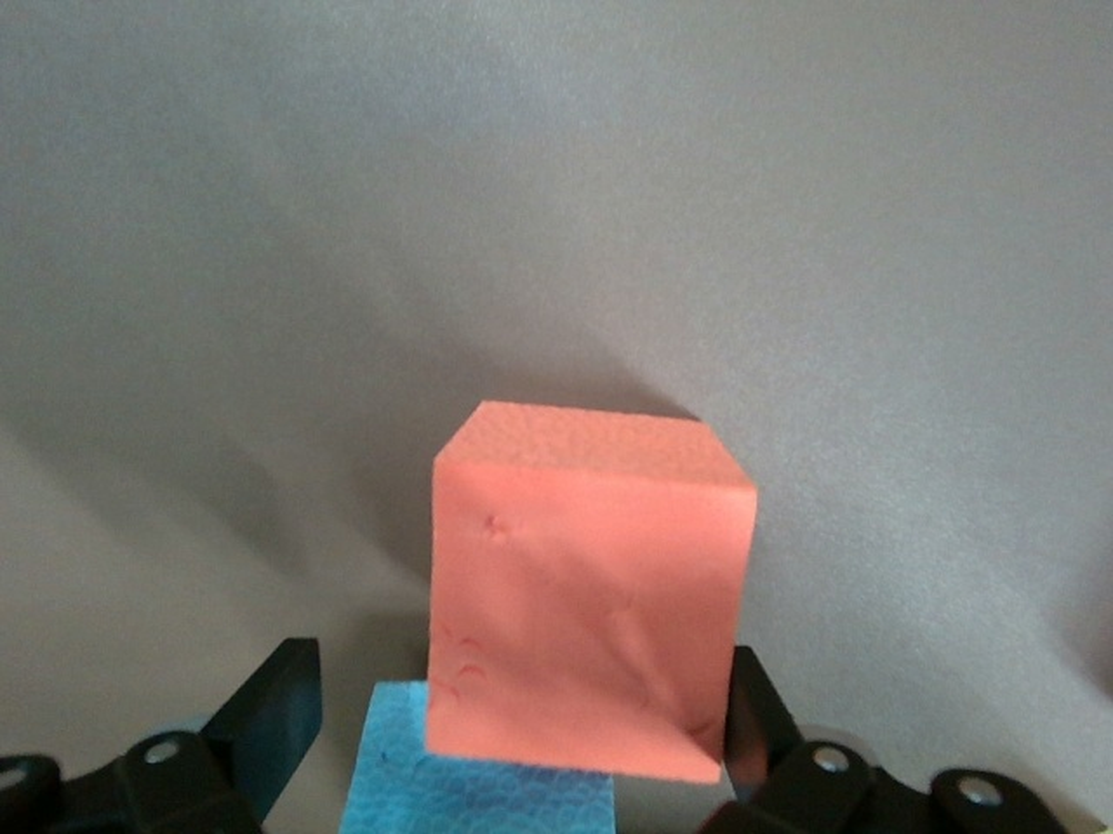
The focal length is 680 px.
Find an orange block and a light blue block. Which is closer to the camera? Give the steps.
Orange block: at (593, 530), depth: about 12.1 cm
Light blue block: at (407, 789), depth: about 14.4 cm
Comparison: 12.1 < 14.4
Closer: orange block
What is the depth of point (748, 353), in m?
0.17
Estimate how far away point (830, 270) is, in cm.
16.8
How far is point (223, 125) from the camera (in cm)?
16.7
